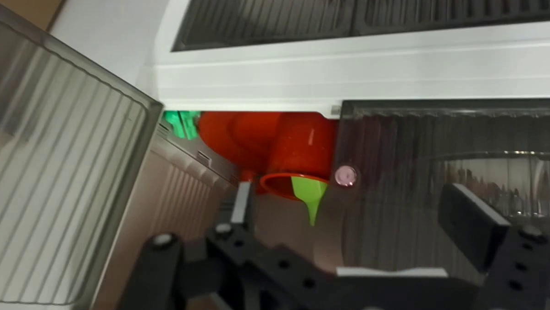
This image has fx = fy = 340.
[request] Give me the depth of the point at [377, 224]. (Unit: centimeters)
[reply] 22.9
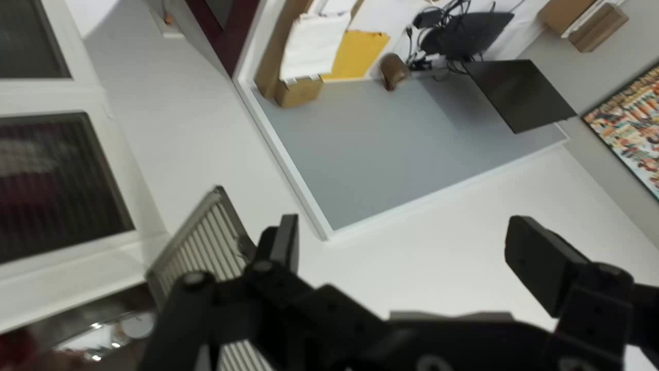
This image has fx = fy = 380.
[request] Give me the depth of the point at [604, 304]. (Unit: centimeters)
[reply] 9.5
